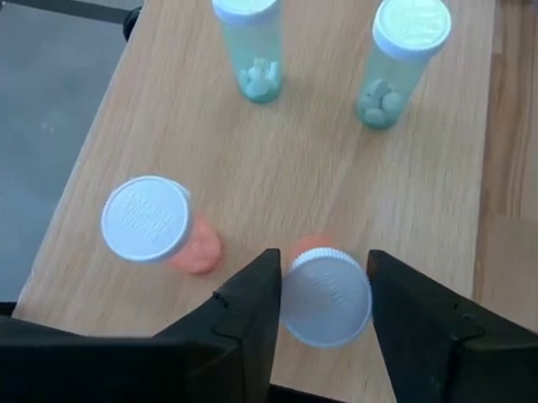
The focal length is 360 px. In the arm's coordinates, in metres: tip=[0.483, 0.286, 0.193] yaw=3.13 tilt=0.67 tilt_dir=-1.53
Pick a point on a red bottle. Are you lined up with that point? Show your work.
Red bottle: at (322, 297)
Going straight down, the gripper lands at: (330, 267)
Gap right in the picture ≈ -0.003 m
Gap up in the picture ≈ -0.009 m
Picture right, in the arm's axes = (cos(yaw), sin(yaw)) = (cos(3.13), sin(3.13)) = (-1.000, 0.012)
Picture up, in the arm's axes = (-sin(yaw), cos(yaw)) = (-0.012, -1.000)
Move = gap right × picture right + gap up × picture up = -0.003 × (-1.000, 0.012) + (-0.009) × (-0.012, -1.000) = (0.003, 0.009) m
Target = tip + move = (0.483, 0.286) + (0.003, 0.009) = (0.486, 0.295) m
Distance to move = √(0.003² + 0.009²) = 0.009 m
Lined up (within 0.02 m)? 0.009 < 0.02, so yes
